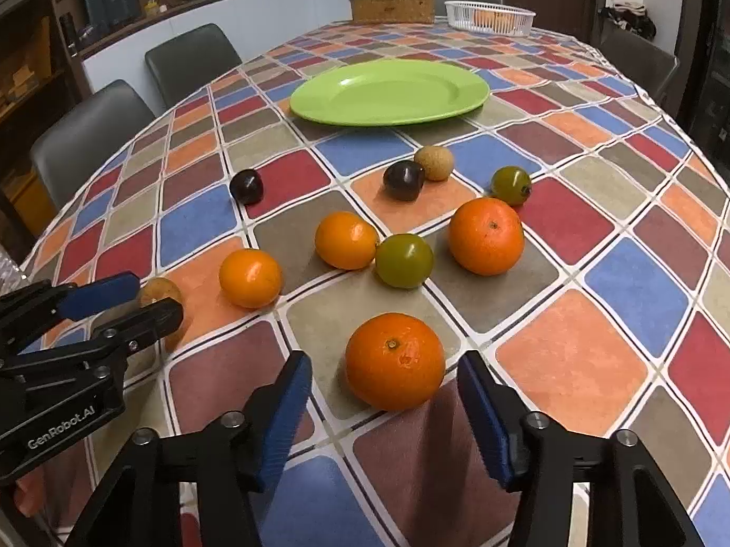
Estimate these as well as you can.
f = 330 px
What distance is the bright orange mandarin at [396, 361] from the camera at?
0.112 metres
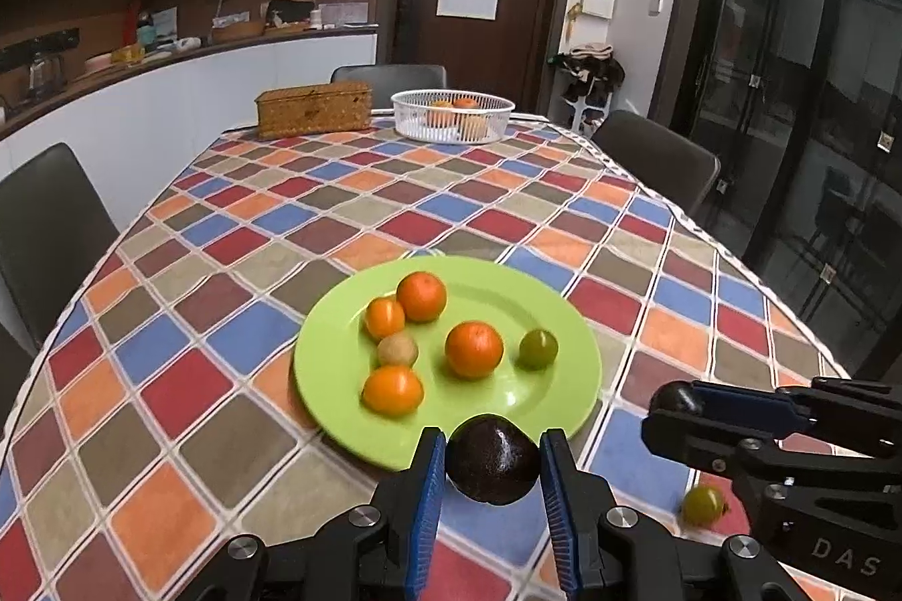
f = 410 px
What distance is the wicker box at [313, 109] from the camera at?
0.714 metres
